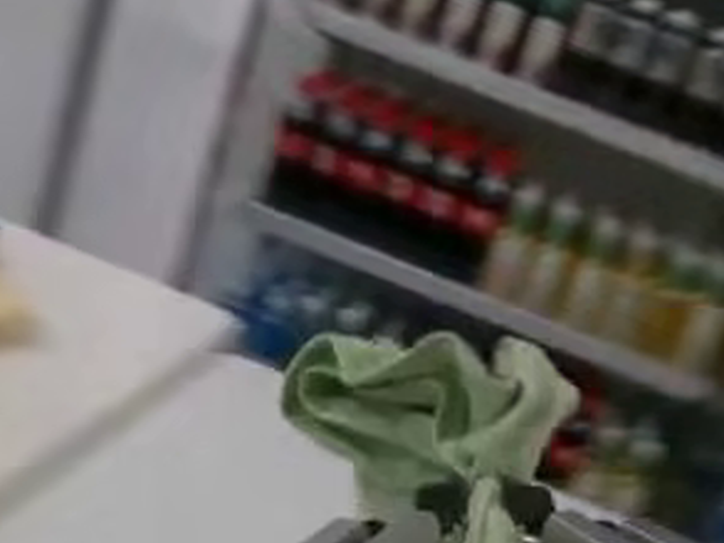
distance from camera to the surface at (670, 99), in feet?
About 4.2 ft

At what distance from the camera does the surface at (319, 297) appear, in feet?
About 4.8 ft

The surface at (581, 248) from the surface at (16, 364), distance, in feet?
About 3.3 ft

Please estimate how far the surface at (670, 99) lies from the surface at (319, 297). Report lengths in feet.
About 2.3 ft

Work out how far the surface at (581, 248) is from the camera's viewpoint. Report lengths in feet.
About 4.4 ft

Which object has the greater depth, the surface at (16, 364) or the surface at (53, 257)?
The surface at (53, 257)

